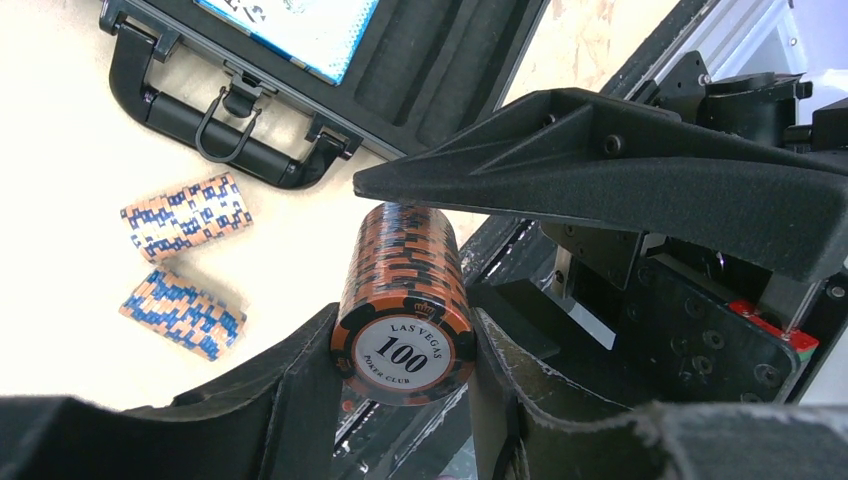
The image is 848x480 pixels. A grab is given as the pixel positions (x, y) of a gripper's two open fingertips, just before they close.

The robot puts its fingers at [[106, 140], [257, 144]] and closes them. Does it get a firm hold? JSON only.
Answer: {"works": false, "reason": "misses"}

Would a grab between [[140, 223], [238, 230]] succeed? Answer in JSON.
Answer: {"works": false, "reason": "too_narrow"}

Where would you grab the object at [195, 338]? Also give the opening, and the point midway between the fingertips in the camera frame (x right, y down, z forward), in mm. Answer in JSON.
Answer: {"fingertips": [[121, 241], [262, 229]], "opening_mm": 88, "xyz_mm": [-163, -5, 299]}

